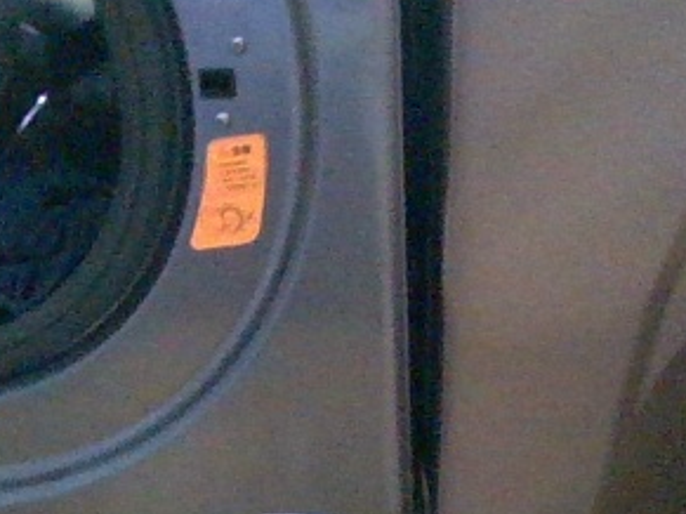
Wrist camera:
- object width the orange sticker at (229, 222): 2.8cm
